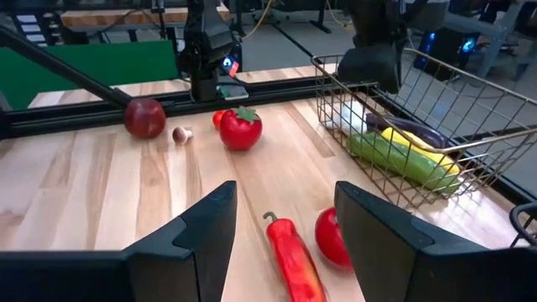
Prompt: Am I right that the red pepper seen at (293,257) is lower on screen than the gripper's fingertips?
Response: Yes.

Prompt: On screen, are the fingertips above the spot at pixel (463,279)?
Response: Yes.

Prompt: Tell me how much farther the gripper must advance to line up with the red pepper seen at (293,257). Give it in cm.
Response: Roughly 11.8cm ahead of the tips.

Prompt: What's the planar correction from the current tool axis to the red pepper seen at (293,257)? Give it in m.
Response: The gripper should go 0.015m right and 0.139m down.

